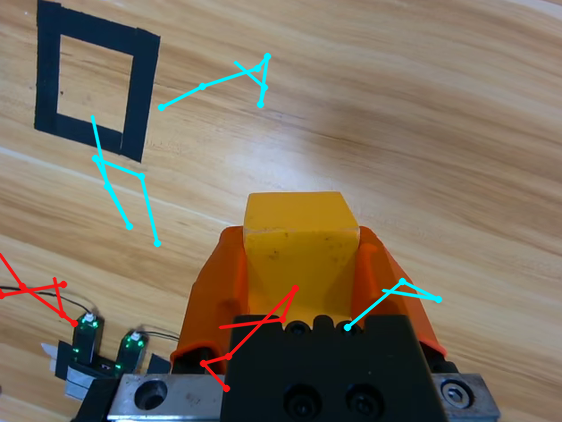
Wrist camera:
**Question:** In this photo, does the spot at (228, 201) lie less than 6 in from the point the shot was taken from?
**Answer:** no

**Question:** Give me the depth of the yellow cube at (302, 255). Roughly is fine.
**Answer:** 5 in from the camera.

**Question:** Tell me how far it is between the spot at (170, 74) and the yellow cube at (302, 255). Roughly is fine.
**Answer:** ~9 in

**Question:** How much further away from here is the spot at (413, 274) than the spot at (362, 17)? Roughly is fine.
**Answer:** About 2 in.

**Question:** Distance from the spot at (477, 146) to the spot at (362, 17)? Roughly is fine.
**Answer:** Roughly 5 in.

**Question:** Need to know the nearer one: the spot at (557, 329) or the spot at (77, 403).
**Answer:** I'd say the spot at (557, 329).

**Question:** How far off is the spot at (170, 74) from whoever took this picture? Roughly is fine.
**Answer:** It's 11 in away.

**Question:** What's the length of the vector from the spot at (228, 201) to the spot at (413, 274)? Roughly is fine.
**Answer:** It comes to 7 in.

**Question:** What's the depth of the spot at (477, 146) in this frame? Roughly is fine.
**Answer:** Somewhere near 10 in.

